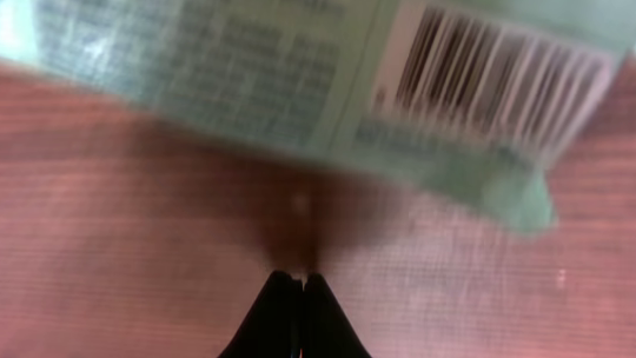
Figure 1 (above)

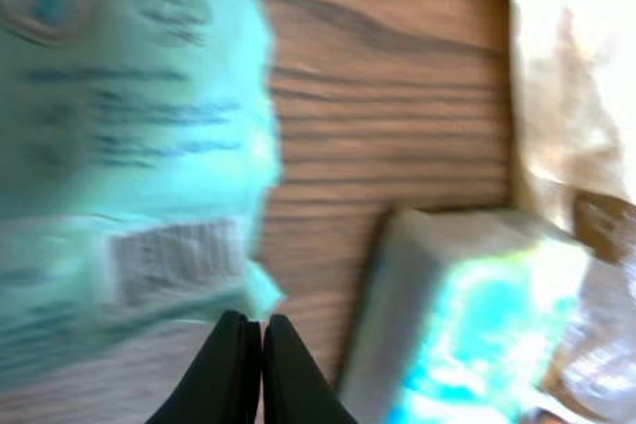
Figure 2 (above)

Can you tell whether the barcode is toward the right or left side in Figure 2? left
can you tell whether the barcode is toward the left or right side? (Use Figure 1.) right
